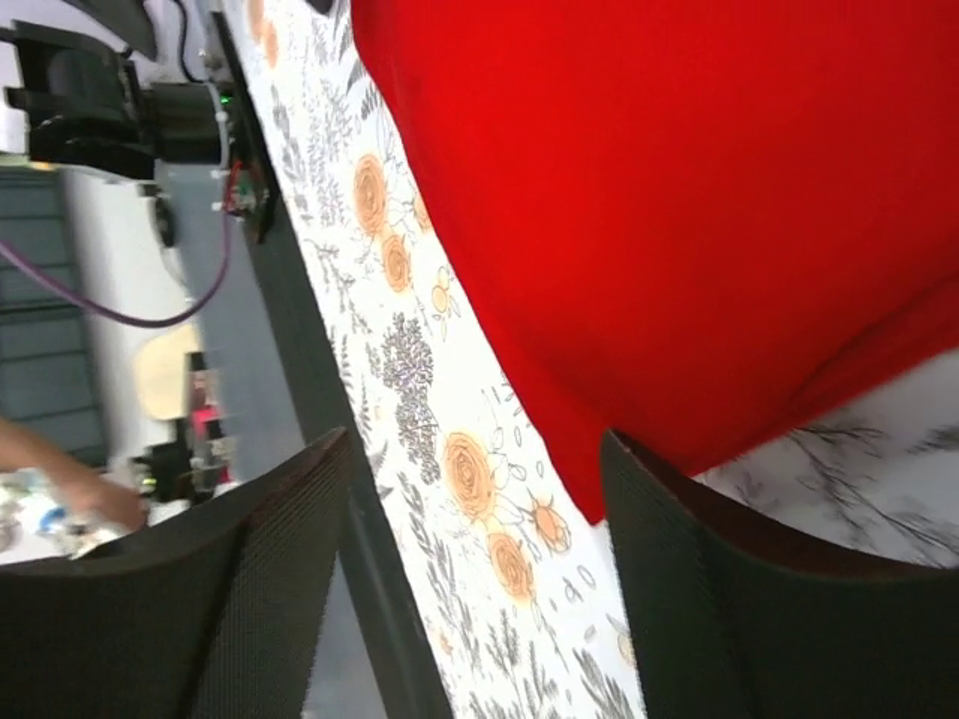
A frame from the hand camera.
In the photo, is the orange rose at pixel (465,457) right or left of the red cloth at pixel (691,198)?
left

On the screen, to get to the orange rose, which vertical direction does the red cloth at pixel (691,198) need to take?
down

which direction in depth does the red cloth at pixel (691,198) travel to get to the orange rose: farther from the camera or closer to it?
farther

